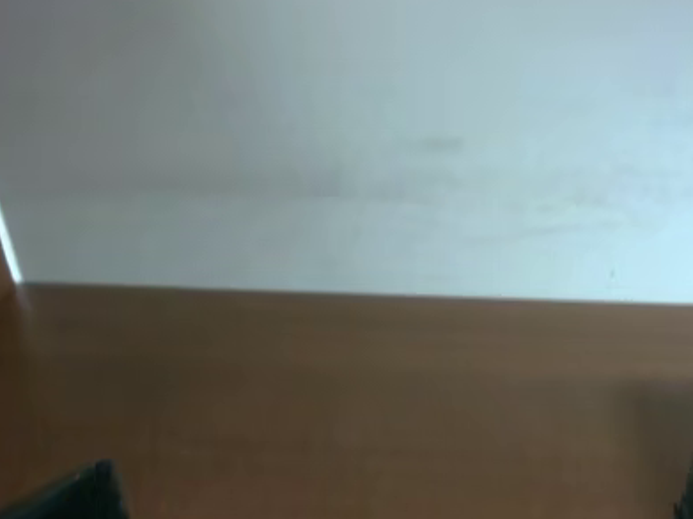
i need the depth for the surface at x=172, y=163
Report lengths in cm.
The depth is 66.2 centimeters.
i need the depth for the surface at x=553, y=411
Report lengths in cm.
The depth is 43.8 centimeters.
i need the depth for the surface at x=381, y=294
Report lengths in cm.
The depth is 66.1 centimeters.
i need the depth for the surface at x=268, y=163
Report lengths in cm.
The depth is 63.9 centimeters.
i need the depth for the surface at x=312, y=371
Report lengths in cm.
The depth is 52.0 centimeters.
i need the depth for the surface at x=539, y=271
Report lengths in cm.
The depth is 62.1 centimeters.
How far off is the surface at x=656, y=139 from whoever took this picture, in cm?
The surface at x=656, y=139 sits about 54.3 centimeters away.
